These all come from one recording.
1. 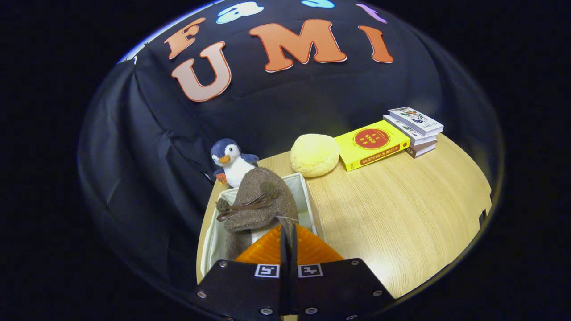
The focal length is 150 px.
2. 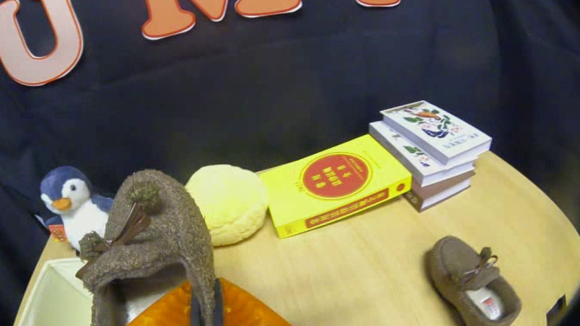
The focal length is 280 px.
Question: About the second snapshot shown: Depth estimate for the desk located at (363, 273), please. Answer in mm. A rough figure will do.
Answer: 392 millimetres or so.

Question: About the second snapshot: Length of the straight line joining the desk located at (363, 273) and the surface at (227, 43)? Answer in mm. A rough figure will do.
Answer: My estimate is 560 millimetres.

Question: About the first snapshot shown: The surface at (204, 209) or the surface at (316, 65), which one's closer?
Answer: Should be the surface at (316, 65).

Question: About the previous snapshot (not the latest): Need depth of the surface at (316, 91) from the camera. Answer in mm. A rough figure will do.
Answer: About 534 millimetres from the camera.

